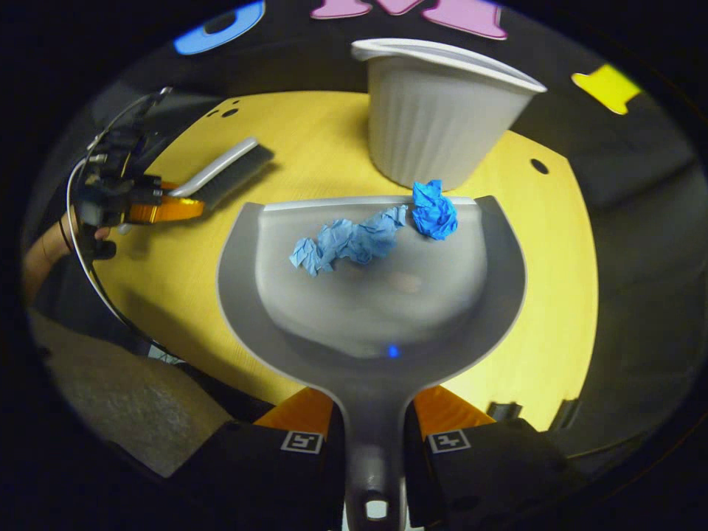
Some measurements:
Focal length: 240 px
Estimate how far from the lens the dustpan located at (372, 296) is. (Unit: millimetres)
164 millimetres

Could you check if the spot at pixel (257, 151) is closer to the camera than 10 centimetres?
no

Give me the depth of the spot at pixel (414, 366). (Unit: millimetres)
130 millimetres

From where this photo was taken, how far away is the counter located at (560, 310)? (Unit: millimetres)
236 millimetres

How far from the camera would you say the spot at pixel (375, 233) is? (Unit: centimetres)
17.4 centimetres

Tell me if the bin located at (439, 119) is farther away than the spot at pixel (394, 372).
yes

